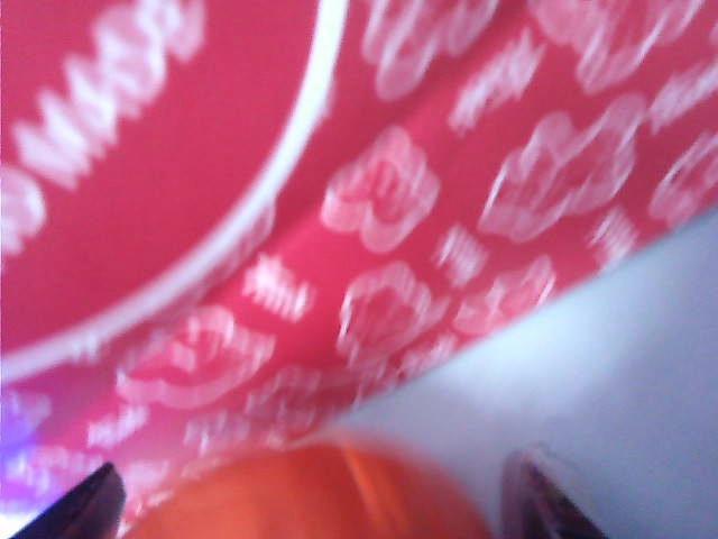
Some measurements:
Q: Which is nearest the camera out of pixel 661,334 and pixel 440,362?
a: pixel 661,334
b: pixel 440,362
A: a
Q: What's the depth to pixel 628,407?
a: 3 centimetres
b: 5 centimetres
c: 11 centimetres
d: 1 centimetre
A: c
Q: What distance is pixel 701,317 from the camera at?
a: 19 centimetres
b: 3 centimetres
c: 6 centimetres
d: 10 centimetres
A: d
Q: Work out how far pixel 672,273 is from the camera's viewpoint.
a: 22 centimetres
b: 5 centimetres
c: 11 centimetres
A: c
